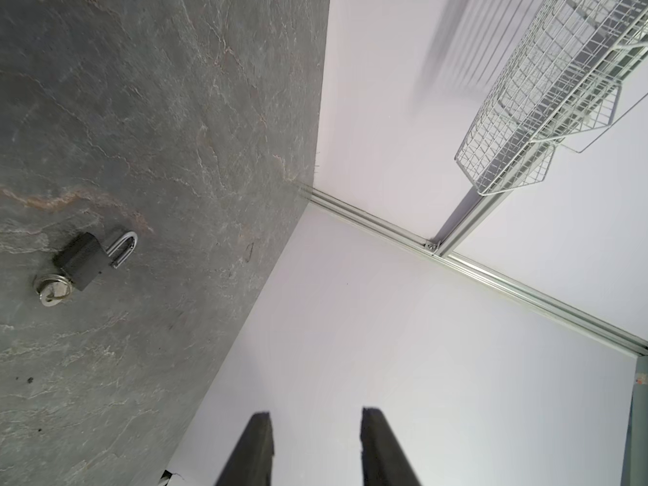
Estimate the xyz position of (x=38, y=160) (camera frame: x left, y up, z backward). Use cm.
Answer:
(15.9, 4.3, -17.5)

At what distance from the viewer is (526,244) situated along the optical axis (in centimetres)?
76.6

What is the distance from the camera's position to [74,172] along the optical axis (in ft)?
0.65

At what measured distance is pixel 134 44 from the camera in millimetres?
203

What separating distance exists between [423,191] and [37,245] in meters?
0.73

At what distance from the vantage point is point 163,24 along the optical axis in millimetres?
219

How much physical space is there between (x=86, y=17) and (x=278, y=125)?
1.050 ft

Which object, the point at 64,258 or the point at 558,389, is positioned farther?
the point at 558,389

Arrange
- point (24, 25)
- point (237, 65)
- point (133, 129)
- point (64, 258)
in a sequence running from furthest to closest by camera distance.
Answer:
point (237, 65), point (133, 129), point (64, 258), point (24, 25)

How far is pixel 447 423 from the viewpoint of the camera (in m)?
0.80

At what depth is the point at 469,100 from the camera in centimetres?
56.8

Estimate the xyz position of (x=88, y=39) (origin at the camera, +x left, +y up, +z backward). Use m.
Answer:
(0.130, 0.105, -0.175)

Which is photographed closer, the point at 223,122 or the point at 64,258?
the point at 64,258

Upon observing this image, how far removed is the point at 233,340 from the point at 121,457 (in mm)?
325

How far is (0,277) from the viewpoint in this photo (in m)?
0.18

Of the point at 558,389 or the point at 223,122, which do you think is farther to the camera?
the point at 558,389

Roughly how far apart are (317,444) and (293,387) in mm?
127

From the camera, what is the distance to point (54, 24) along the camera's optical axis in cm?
15.7

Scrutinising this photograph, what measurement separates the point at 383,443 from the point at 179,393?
55.6cm

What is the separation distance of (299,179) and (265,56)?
35.4cm

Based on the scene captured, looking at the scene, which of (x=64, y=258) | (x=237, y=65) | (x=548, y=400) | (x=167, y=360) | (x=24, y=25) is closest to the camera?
(x=24, y=25)

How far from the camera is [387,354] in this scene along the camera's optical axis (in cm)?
83.6

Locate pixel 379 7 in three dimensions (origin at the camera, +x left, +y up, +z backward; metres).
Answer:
(-0.082, 0.332, -0.498)
